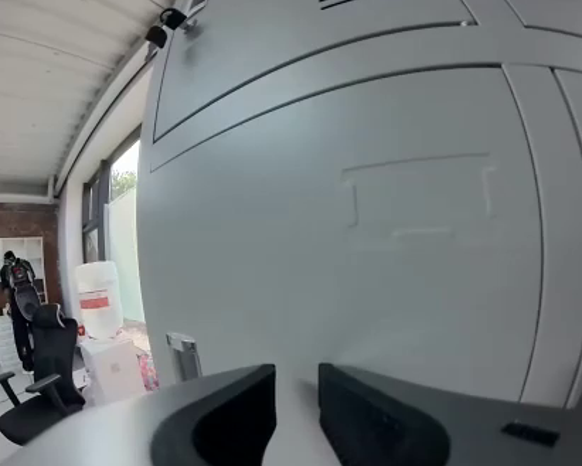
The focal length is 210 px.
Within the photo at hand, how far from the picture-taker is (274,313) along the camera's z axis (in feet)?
0.401

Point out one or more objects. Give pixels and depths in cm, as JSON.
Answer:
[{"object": "door", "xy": [401, 228], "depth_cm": 8.7}]

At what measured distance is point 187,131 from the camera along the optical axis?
15.7 cm

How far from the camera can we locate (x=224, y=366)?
130 millimetres

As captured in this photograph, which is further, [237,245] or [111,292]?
[111,292]

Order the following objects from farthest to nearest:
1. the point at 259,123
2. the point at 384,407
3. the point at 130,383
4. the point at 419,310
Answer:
the point at 130,383, the point at 259,123, the point at 419,310, the point at 384,407

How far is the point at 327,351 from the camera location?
10.6cm

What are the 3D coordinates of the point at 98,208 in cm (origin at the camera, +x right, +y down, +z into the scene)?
(-232.7, -36.2, 210.5)

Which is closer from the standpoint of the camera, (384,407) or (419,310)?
(384,407)

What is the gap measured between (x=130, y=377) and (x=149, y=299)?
138.7 cm

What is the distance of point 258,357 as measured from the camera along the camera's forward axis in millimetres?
117

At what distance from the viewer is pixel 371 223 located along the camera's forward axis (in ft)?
0.354

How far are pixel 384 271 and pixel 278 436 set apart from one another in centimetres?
13.9

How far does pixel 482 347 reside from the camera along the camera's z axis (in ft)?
0.213

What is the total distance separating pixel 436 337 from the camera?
7.5cm

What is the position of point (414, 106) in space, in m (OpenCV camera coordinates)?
(0.057, -0.060, 0.086)

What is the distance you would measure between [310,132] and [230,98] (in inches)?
2.90

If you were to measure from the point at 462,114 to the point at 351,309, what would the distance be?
0.109 metres
